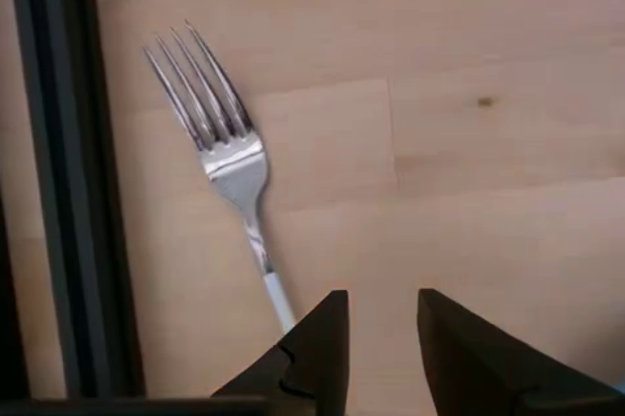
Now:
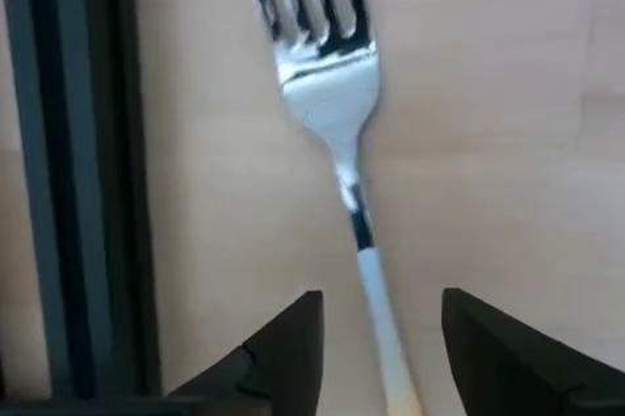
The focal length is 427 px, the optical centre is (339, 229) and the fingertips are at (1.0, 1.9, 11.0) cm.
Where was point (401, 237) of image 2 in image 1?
[293, 265]
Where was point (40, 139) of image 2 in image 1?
[55, 225]
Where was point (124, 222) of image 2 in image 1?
[111, 275]
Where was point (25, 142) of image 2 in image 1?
[46, 229]
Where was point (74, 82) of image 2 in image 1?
[75, 186]
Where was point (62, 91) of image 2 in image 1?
[68, 193]
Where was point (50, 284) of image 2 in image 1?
[65, 320]
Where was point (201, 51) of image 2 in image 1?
[155, 161]
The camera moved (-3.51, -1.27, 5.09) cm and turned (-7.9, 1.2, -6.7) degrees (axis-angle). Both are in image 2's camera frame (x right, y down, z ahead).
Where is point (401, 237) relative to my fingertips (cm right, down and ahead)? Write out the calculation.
In image 1: (293, 265)
Lens distortion: small
Without the rotation = (293, 265) rotated by (7.9, -1.2, 6.7) degrees = (284, 200)
Shift in x = 284 - 401 = -117 px
Pixels from centre = 284 - 339 = -55 px
Depth = (focal length * move right - pixels from centre * move ahead) / shift = (427 * (-3.51) - (-55) * 5.09) / (-117) = (-1498.77 - (-279.95)) / (-117) = -1218.82 / (-117) = 10.4 cm
Right of the camera = (x - centre x) * depth / focal length = (401 - 339) * 10.4 / 427 = 1.5 cm
Down from the camera = (y - centre y) * depth / focal length = (237 - 229) * 10.4 / 427 = 0.2 cm
Offset = (right, down, depth) - fingertips = (1.5, 0.2, 10.4) - (1.0, 1.9, 11.0) = (0.5, -1.7, -0.6) cm
If I closed now, would that point be between the fingertips? maybe
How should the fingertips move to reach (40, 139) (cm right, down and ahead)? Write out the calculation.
In image 1: (55, 225)
Lens distortion: small
Without the rotation = (55, 225) rotated by (7.9, -1.2, 6.7) degrees = (43, 130)
Shift in y = 130 - 139 = -9 px, too small to triangulate
Depth by eye ≈ 9.2 cm
Right of the camera = (x - centre x) * depth / focal length = (40 - 339) * 9.2 / 427 = -6.4 cm
Down from the camera = (y - centre y) * depth / focal length = (139 - 229) * 9.2 / 427 = -1.9 cm
Offset = (right, down, depth) - fingertips = (-6.4, -1.9, 9.2) - (1.0, 1.9, 11.0) = (-7.4, -3.8, -1.8) cm
If I closed now, would that point be between the fingertips? no
